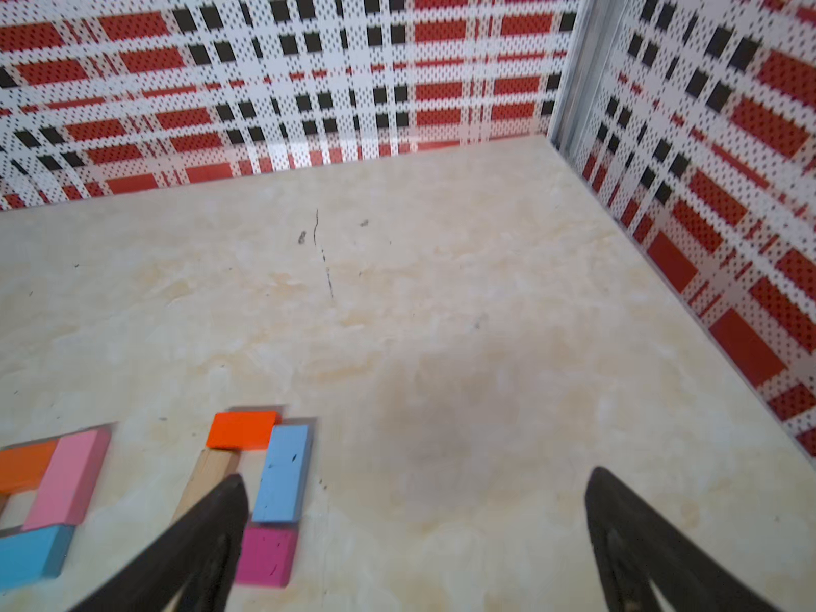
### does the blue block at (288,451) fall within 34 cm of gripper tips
yes

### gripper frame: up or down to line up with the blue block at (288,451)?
down

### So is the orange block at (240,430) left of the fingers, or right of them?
left

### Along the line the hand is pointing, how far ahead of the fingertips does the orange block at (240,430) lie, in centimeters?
roughly 13.7 cm

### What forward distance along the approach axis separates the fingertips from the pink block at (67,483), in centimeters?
roughly 10.4 cm

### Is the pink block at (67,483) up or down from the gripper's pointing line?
down

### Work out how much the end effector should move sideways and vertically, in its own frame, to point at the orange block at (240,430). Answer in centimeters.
13.5 cm to the left, 11.9 cm down

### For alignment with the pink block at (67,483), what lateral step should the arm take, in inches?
9.9 in to the left

